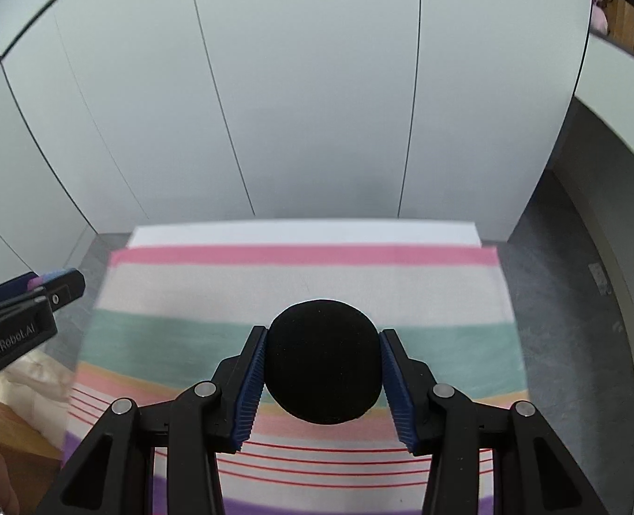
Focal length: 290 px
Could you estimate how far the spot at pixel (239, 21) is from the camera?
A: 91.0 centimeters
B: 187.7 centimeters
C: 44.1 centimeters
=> C: 44.1 centimeters
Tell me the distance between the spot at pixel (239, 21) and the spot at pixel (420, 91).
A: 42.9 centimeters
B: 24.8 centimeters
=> A: 42.9 centimeters
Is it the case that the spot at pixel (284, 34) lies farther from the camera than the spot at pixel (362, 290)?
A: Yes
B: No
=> A: Yes
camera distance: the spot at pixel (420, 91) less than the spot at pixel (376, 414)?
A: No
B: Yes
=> A: No
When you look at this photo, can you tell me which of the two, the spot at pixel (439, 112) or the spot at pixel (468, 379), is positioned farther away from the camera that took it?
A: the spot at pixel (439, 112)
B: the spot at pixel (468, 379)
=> A: the spot at pixel (439, 112)
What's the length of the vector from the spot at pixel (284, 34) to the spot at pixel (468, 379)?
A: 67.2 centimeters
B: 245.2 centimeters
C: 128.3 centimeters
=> A: 67.2 centimeters
